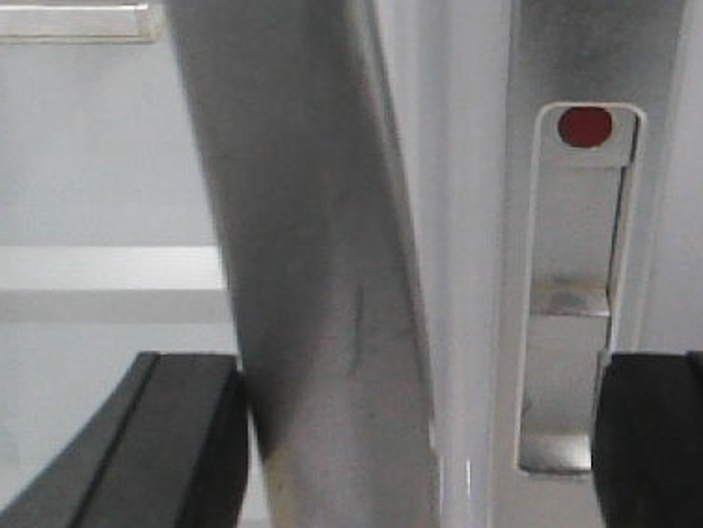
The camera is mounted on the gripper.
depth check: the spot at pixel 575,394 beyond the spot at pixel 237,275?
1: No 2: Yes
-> 2
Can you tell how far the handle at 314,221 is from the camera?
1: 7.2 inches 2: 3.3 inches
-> 2
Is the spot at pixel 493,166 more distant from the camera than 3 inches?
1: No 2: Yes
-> 2
